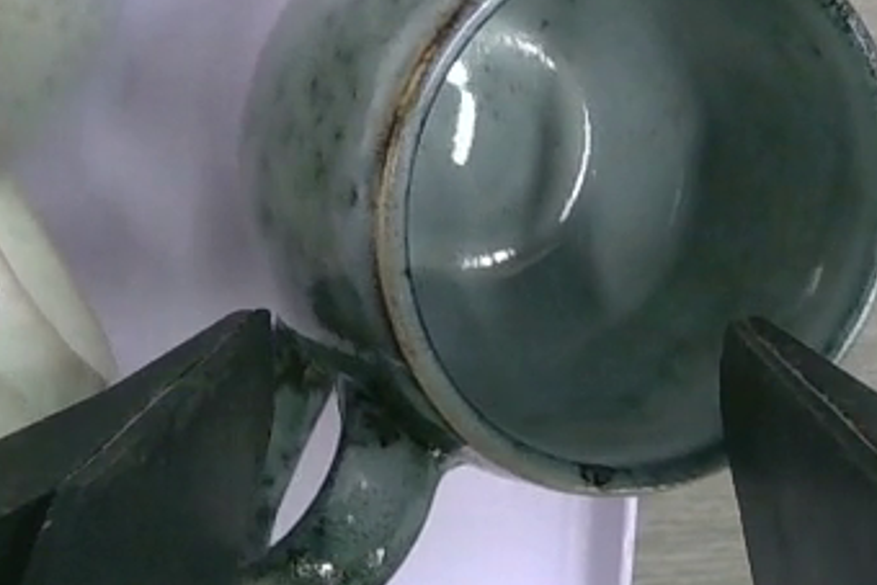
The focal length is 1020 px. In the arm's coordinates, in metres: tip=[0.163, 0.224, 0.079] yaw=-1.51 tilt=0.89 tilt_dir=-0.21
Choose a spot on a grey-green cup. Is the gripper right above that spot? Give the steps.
Grey-green cup: at (571, 127)
Going straight down, the gripper lands at: (468, 325)
Error right in the image ~ 0.021 m
Error up in the image ~ 0.032 m
Image right, in the arm's axes = (cos(yaw), sin(yaw)) = (cos(-1.51), sin(-1.51)) = (0.061, -0.998)
Image up, in the arm's axes = (-sin(yaw), cos(yaw)) = (0.998, 0.061)
Move = error right * image right + error up * image up = 0.021 * (0.061, -0.998) + 0.032 * (0.998, 0.061) = (0.033, -0.019) m
New position = tip + move = (0.163, 0.224) + (0.033, -0.019) = (0.196, 0.205) m
Length of the move = sqrt(0.033**2 + (-0.019)**2) = 0.038 m
Lined up (within 0.02 m)? 0.038 >= 0.02, so no
